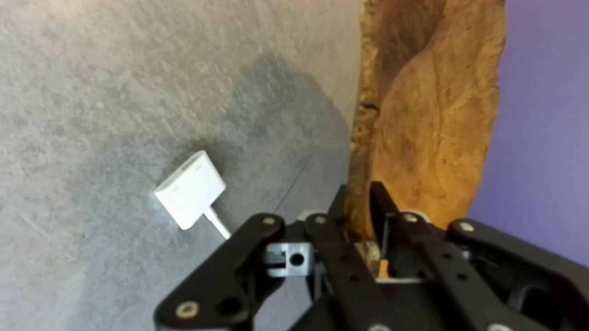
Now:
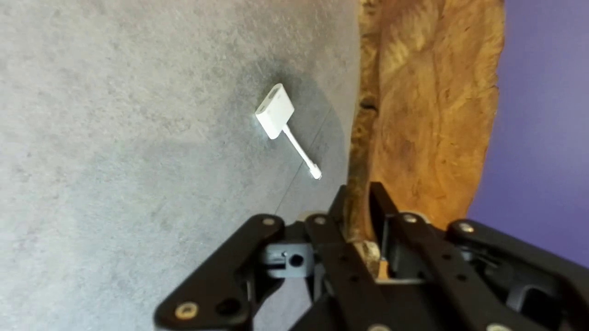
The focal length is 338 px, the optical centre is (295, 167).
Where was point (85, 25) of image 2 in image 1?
out of view
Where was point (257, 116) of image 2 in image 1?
[158, 194]
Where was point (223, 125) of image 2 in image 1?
[85, 207]
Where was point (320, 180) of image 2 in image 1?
hidden
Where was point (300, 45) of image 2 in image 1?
[243, 105]
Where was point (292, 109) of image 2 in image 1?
[223, 184]
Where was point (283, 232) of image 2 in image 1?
on the gripper
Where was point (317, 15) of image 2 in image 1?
[270, 73]
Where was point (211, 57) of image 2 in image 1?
[72, 103]
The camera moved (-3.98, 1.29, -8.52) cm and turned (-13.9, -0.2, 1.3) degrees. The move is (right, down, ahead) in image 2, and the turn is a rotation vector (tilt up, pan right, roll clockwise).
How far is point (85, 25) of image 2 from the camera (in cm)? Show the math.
Same point in image 1: out of view, so can't triangulate
Depth by eye ~ 15.3 cm
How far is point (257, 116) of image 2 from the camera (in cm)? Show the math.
Same point in image 1: (158, 194)
Lens distortion: small
With the camera's turn undone = (158, 194) rotated by (13.9, 0.2, -1.3) degrees = (158, 115)
Disparity in x = 158 - 257 = -99 px
Pixels from centre = 158 - 295 = -137 px
Depth = (focal length * move right - pixels from centre * move ahead) / disparity = (338 * (-3.98) - (-137) * (-8.52)) / (-99) = (-1345.24 - 1167.24) / (-99) = -2512.48 / (-99) = 25.4 cm
